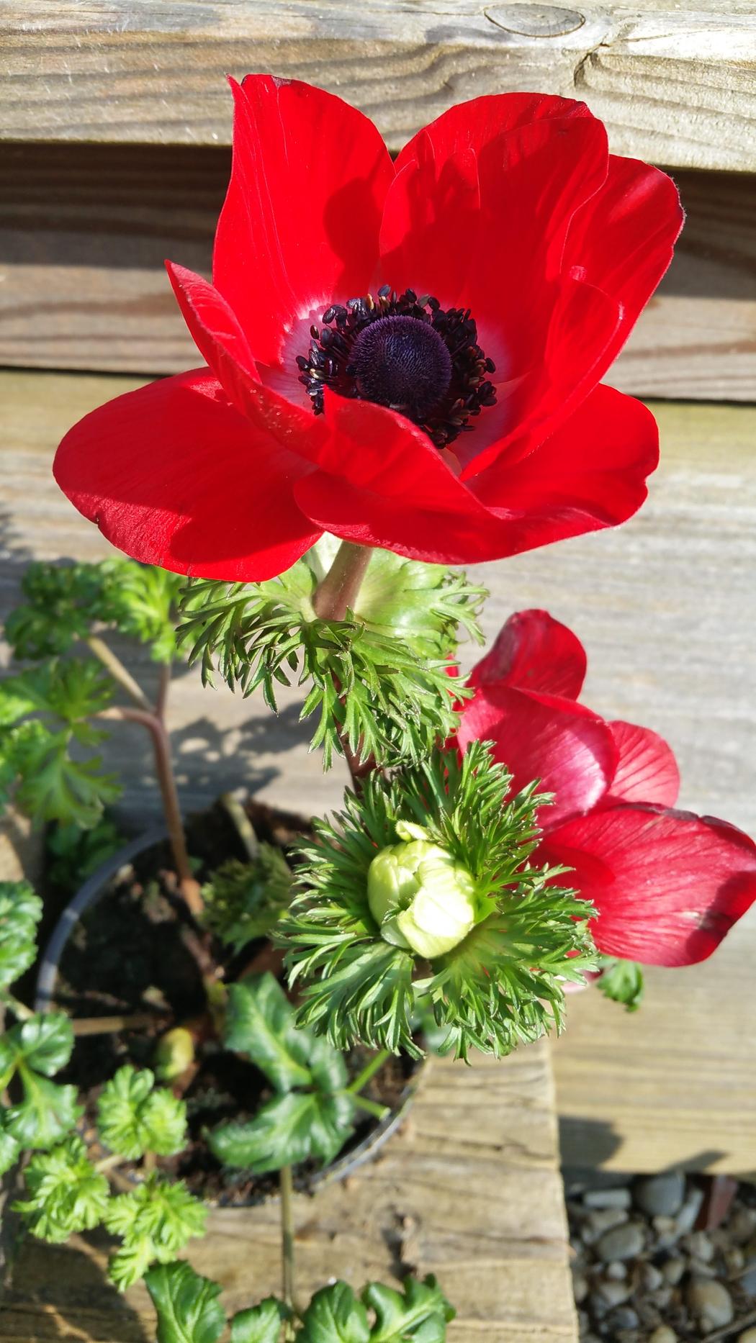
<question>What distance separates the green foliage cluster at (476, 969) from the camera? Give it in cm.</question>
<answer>Approximately 20 cm.</answer>
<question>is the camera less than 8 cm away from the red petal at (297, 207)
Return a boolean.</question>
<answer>False</answer>
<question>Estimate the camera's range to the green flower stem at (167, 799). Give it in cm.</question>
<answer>Approximately 31 cm.</answer>
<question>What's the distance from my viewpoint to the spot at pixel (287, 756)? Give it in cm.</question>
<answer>Approximately 37 cm.</answer>
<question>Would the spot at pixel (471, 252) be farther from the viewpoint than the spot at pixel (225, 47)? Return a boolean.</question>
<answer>False</answer>
